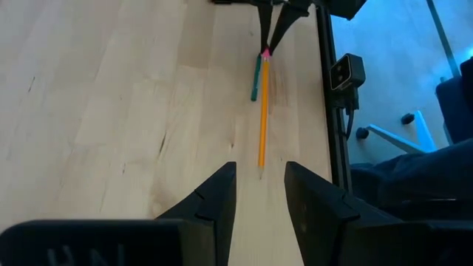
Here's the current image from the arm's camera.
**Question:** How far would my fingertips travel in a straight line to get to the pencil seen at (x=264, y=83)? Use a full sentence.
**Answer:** Right now, the pencil seen at (x=264, y=83) is 273 mm from the gripper tips.

